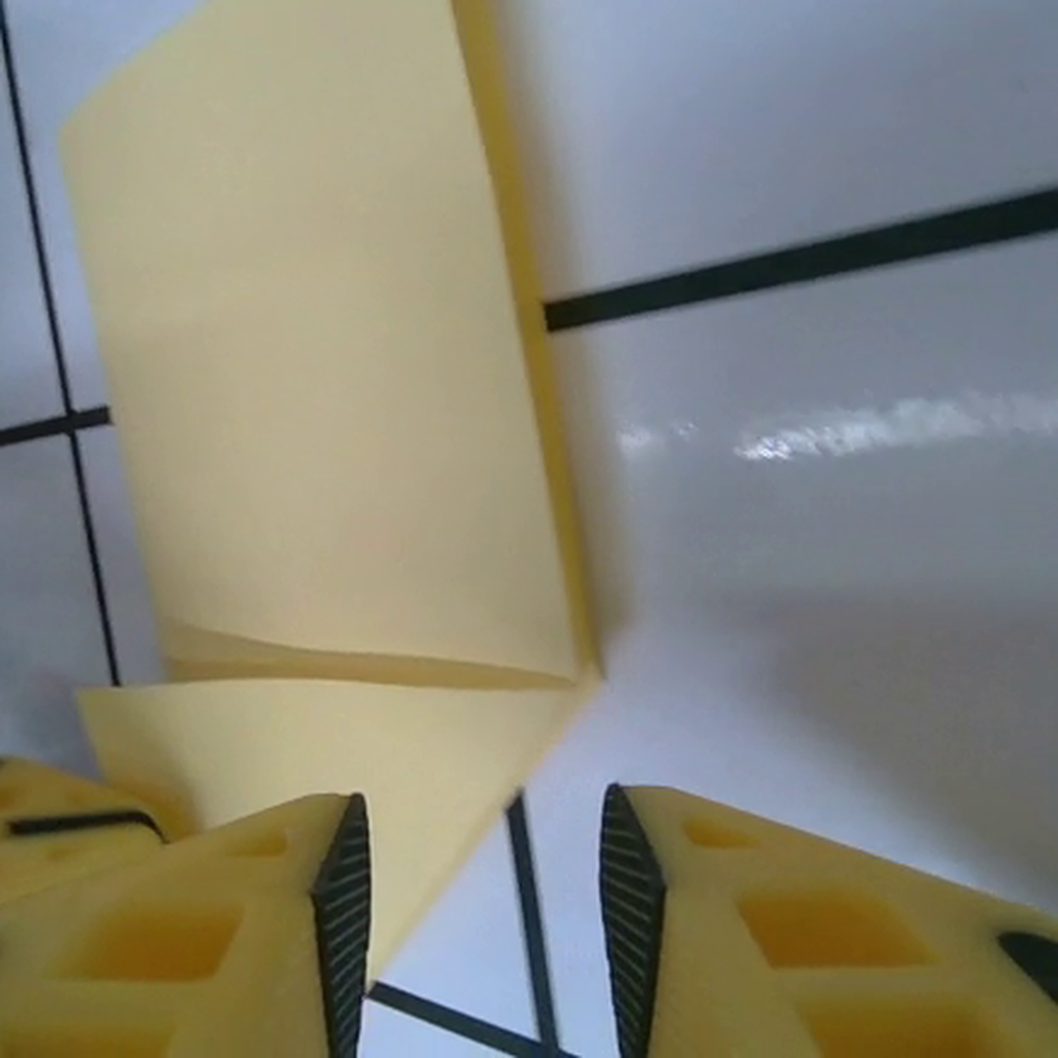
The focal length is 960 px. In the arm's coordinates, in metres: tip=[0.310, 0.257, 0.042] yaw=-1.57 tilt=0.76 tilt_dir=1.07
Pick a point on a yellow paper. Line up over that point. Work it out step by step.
Yellow paper: at (323, 340)
Where the gripper would land: (644, 744)
Offset right in the image ~ -0.051 m
Offset up in the image ~ 0.050 m
Image right, in the arm's axes = (cos(yaw), sin(yaw)) = (cos(-1.57), sin(-1.57)) = (0.001, -1.000)
Image up, in the arm's axes = (-sin(yaw), cos(yaw)) = (1.000, 0.001)
Move = offset right * image right + offset up * image up = -0.051 * (0.001, -1.000) + 0.050 * (1.000, 0.001) = (0.050, 0.051) m
Target = tip + move = (0.310, 0.257) + (0.050, 0.051) = (0.360, 0.308) m
Distance to move = sqrt(0.050**2 + 0.051**2) = 0.071 m
Lined up to begin with (within 0.02 m)? 0.071 >= 0.02, so no
